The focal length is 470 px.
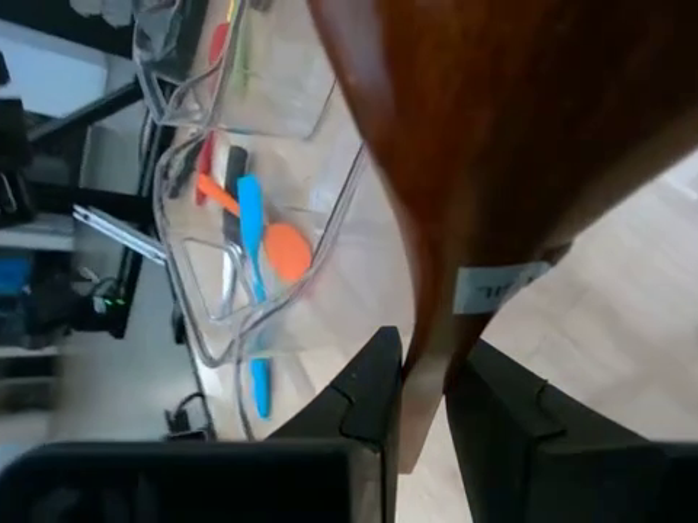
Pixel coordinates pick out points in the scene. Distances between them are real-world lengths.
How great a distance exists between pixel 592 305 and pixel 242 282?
0.37 meters

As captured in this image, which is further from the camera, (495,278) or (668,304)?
(668,304)

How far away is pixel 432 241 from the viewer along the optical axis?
0.211 ft

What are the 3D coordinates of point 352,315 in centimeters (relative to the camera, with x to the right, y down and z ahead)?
(0.3, 3.6, 30.8)

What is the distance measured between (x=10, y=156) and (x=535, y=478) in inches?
11.89

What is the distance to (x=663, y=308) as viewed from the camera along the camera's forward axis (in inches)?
5.97

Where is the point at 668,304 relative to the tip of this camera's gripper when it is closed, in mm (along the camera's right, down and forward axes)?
(91, -4, 42)

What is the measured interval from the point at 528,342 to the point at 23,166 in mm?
285

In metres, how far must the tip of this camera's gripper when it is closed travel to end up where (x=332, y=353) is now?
0.23

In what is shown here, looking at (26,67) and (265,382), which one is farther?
(26,67)

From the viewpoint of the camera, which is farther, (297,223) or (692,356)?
(297,223)

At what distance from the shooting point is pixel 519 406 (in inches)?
2.52

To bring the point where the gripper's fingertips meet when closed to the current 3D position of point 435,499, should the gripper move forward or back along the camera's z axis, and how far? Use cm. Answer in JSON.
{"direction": "forward", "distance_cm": 12.9}

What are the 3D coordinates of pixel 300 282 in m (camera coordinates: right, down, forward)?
(-0.038, 0.017, 0.373)

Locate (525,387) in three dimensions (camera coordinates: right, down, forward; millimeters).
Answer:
(27, 19, 70)

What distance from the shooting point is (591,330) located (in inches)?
6.81

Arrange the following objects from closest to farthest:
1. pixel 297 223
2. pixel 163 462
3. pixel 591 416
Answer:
pixel 163 462 < pixel 591 416 < pixel 297 223

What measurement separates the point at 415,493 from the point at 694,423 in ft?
0.49

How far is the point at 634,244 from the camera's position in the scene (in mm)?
161

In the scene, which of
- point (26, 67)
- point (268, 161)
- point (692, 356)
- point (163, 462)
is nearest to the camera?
point (163, 462)

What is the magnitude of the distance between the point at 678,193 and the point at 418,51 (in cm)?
14.4

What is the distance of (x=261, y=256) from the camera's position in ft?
1.45

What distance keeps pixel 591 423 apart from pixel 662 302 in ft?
0.39

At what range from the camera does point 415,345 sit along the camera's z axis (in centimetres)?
8.0

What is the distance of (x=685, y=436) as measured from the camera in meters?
0.14

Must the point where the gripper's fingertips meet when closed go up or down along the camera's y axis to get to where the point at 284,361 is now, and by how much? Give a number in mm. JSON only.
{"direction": "down", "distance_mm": 64}

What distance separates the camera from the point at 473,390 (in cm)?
7.6
